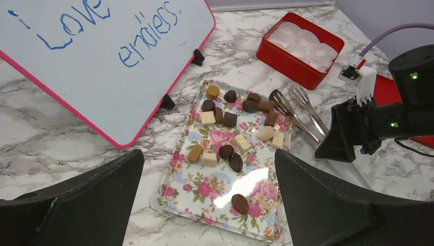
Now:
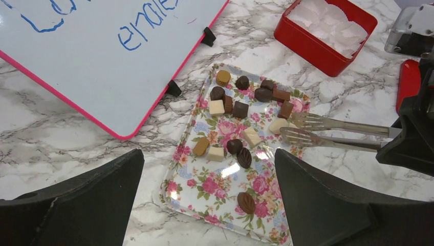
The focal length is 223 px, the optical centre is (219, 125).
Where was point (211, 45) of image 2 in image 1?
[200, 65]
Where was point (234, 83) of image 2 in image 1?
[223, 97]
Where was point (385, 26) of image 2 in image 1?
[352, 48]
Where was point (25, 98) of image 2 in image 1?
[27, 114]
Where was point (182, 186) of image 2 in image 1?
[179, 191]
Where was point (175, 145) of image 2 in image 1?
[171, 153]
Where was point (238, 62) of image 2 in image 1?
[226, 78]
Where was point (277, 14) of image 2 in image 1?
[258, 38]
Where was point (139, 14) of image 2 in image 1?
[137, 36]
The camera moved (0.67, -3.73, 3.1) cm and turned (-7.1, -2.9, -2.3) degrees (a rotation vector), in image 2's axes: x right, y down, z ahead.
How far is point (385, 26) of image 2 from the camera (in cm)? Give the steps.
Same point in image 1: (352, 48)
Lens distortion: small
Corrected for the turn = (352, 48) rotated by (7.1, 2.9, 2.3) degrees = (379, 18)
Shift in y = 18 - 26 = -8 px, too small to triangulate
Depth by eye ~ 61.7 cm
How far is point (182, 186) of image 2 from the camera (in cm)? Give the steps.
Same point in image 1: (179, 191)
Lens distortion: small
Corrected for the turn = (179, 191) rotated by (7.1, 2.9, 2.3) degrees = (190, 160)
Shift in y = 160 - 186 = -26 px
Pixels from centre = 160 - 125 = 35 px
Depth = (focal length * move down - pixels from centre * move ahead) / shift = (223 * (-3.73) - 35 * 3.1) / (-26) = (-831.79 - 108.5) / (-26) = -940.29 / (-26) = 36.2 cm
